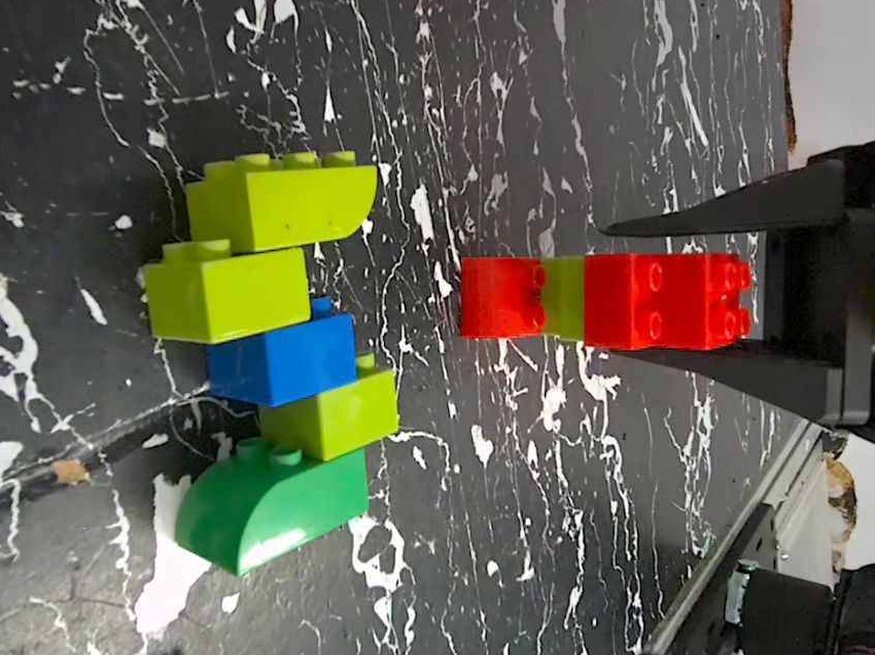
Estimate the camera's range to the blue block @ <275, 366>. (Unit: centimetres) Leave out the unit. 18.1
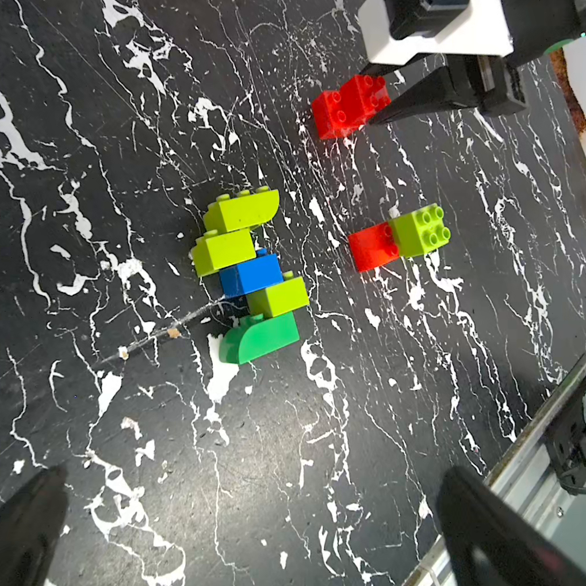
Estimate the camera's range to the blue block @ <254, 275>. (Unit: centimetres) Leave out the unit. 24.8
